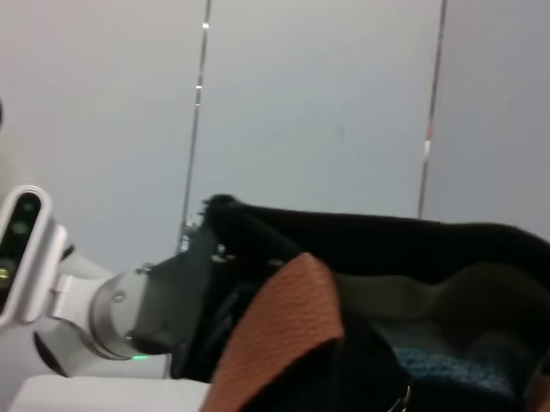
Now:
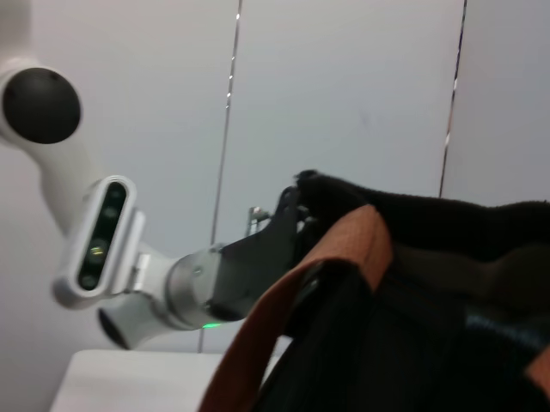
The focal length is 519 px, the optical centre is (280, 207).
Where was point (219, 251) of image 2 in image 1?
[146, 273]
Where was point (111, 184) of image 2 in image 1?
[22, 195]
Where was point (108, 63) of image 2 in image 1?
[66, 67]
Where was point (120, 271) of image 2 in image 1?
[33, 295]
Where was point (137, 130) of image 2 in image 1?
[98, 137]
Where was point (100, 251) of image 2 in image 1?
[7, 273]
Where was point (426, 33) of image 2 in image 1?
[403, 38]
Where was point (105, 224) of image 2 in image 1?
[14, 241]
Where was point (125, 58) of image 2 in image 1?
[84, 62]
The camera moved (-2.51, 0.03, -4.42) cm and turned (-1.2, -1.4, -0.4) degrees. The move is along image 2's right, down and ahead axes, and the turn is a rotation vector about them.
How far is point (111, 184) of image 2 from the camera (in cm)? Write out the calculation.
In image 1: (22, 195)
Lens distortion: small
Without the rotation = (22, 195) rotated by (1.2, 1.4, 0.4) degrees = (38, 183)
Disparity in x = 38 − 111 = -73 px
Pixels from centre = 38 − 280 = -242 px
Depth = (focal length × move right − pixels from centre × move ahead) / disparity = (519 × (-2.51) − (-242) × (-4.42)) / (-73) = (-1302.69 − 1069.64) / (-73) = -2372.33 / (-73) = 32.5 cm
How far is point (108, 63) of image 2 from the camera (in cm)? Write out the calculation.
In image 1: (66, 67)
Lens distortion: small
Without the rotation = (66, 67) rotated by (1.2, 1.4, 0.4) degrees = (80, 55)
Disparity in x = 80 − 108 = -28 px
Pixels from centre = 80 − 280 = -200 px
Depth = (focal length × move right − pixels from centre × move ahead) / disparity = (519 × (-2.51) − (-200) × (-4.42)) / (-28) = (-1302.69 − 884) / (-28) = -2186.69 / (-28) = 78.1 cm
